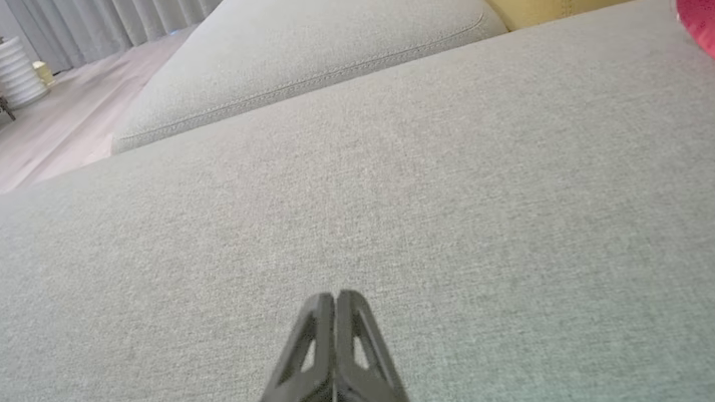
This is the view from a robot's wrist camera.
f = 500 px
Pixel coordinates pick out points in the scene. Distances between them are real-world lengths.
[INFO] pixel (659,272) distance from pixel (74,51): 14.3 feet
[INFO] depth at pixel (81,21): 12.0 feet
[INFO] farther target (pixel (32,79), pixel (675,347)): pixel (32,79)
[INFO] pixel (7,27) depth from viewpoint: 11.2 feet
[INFO] pixel (32,79) to pixel (693,239) dist: 12.4 feet
